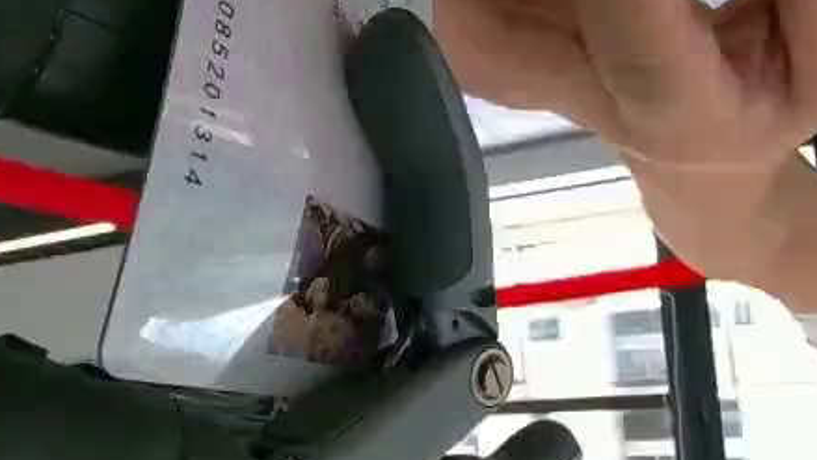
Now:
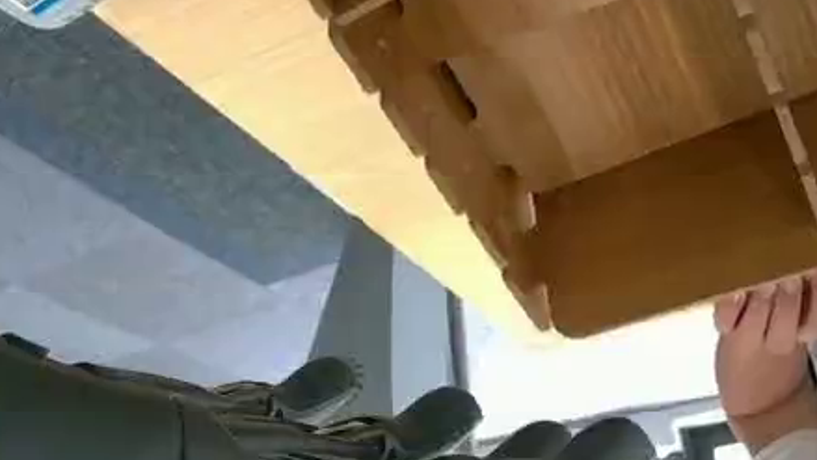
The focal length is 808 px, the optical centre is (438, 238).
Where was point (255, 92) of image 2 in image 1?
out of view
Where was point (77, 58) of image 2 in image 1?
out of view
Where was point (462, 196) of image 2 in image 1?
out of view
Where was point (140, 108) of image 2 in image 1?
out of view
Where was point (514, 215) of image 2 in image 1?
out of view
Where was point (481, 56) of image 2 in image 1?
out of view
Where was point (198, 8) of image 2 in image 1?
out of view
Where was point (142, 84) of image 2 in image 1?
out of view
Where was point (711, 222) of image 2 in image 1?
out of view
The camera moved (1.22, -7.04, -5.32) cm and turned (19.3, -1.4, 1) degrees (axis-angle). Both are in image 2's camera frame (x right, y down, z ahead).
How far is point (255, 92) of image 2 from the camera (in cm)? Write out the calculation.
In image 1: out of view, so can't triangulate
Estimated depth ≈ 37.2 cm
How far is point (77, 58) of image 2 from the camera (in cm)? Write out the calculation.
In image 1: out of view, so can't triangulate
Estimated depth ≈ 143.0 cm
